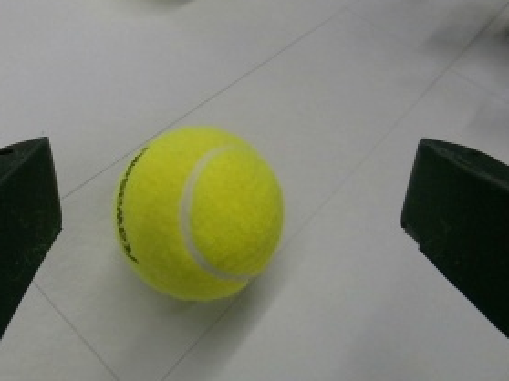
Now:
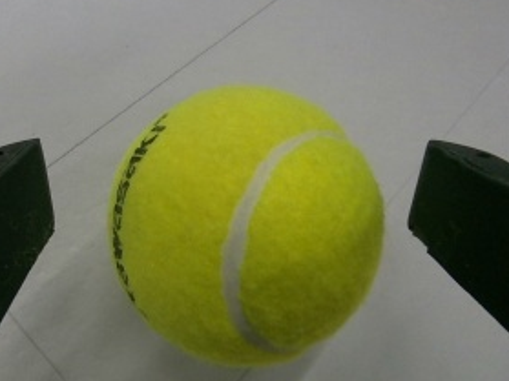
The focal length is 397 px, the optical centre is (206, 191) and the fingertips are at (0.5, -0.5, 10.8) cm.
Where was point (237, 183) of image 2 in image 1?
[186, 168]
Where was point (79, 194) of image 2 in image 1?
[90, 211]
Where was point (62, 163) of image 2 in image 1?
[79, 191]
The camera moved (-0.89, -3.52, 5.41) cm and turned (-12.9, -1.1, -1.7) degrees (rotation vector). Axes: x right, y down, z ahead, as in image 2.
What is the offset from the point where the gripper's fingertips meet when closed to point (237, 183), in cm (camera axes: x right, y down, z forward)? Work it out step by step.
In image 1: (186, 168)
Lens distortion: small
With the camera's turn undone = (186, 168) rotated by (12.9, 1.1, 1.7) degrees = (195, 75)
Disparity in y = 75 - 183 = -108 px
Pixels from centre = 75 - 191 = -116 px
Depth = (focal length · move down - pixels from centre · move ahead) / disparity = (397 · (-3.52) - (-116) · 5.41) / (-108) = (-1397.44 - (-627.56)) / (-108) = -769.88 / (-108) = 7.1 cm
Right of the camera = (x - centre x) · depth / focal length = (237 - 206) · 7.1 / 397 = 0.6 cm
Down from the camera = (y - centre y) · depth / focal length = (183 - 191) · 7.1 / 397 = -0.1 cm
From the fingertips = (right, down, depth) - fingertips = (0.6, -0.1, 7.1) - (0.5, -0.5, 10.8) = (0.1, 0.4, -3.7) cm
Is that point where the fingertips would close? maybe
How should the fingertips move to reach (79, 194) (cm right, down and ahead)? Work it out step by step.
In image 1: (90, 211)
Lens distortion: small
With the camera's turn undone = (90, 211) rotated by (12.9, 1.1, 1.7) degrees = (97, 118)
Disparity in y = 118 - 194 = -76 px
Pixels from centre = 118 - 191 = -73 px
Depth = (focal length · move down - pixels from centre · move ahead) / disparity = (397 · (-3.52) - (-73) · 5.41) / (-76) = (-1397.44 - (-394.93)) / (-76) = -1002.51 / (-76) = 13.2 cm
Right of the camera = (x - centre x) · depth / focal length = (79 - 206) · 13.2 / 397 = -4.2 cm
Down from the camera = (y - centre y) · depth / focal length = (194 - 191) · 13.2 / 397 = 0.1 cm
From the fingertips = (right, down, depth) - fingertips = (-4.2, 0.1, 13.2) - (0.5, -0.5, 10.8) = (-4.7, 0.6, 2.4) cm
Is that point where the fingertips would close? no
